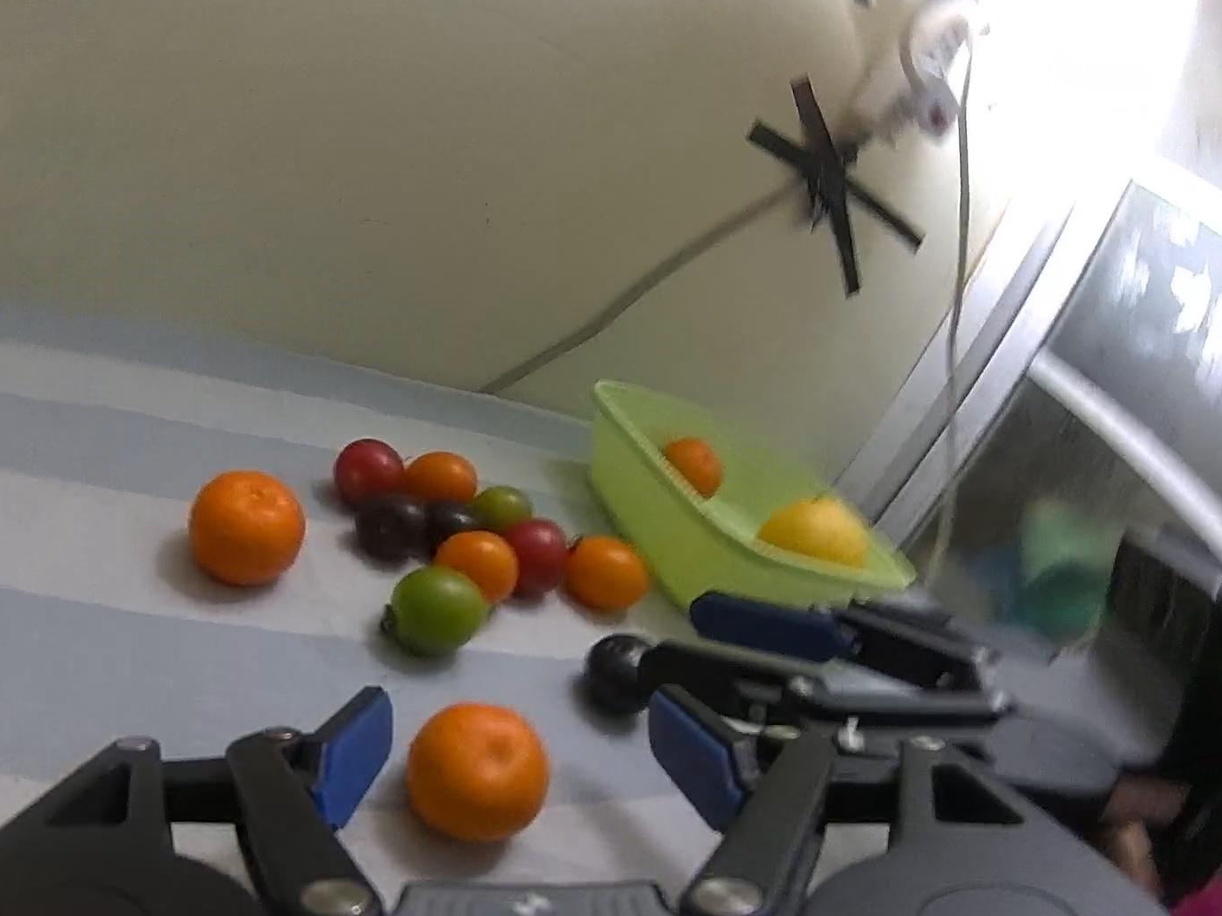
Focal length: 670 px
If the camera were focused on the small orange at (477, 772), would switching to the plum mean focusing nearer?
No
With fake shallow focus locked on the nearest part of the scene, which of the small orange at (477, 772) or the plum would look crisper?
The small orange
